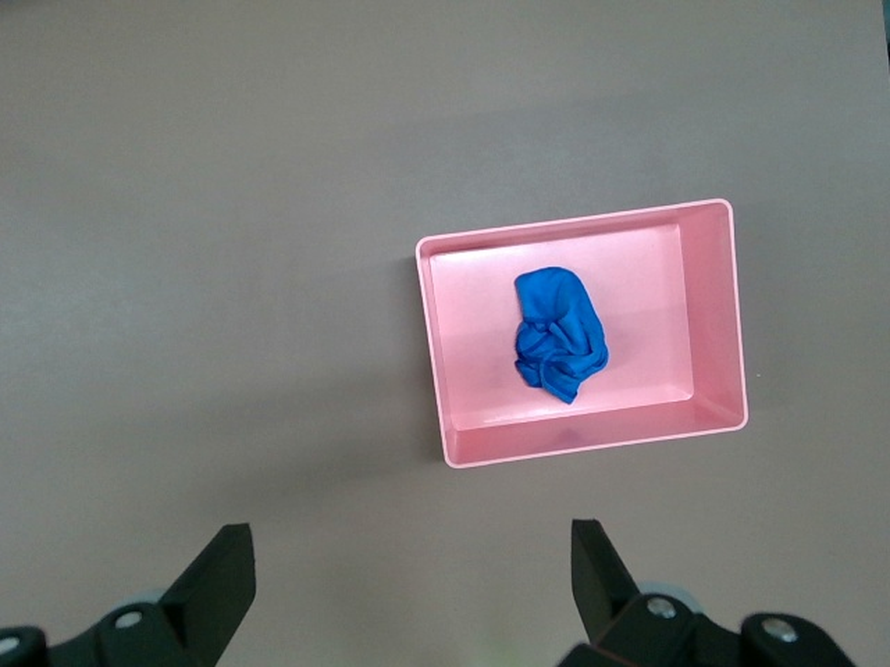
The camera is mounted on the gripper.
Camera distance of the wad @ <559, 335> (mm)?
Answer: Approximately 607 millimetres.
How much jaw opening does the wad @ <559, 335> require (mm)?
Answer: Approximately 100 millimetres.
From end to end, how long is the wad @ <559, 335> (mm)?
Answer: Approximately 156 millimetres.
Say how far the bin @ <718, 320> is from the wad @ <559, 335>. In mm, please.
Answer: Approximately 170 millimetres.
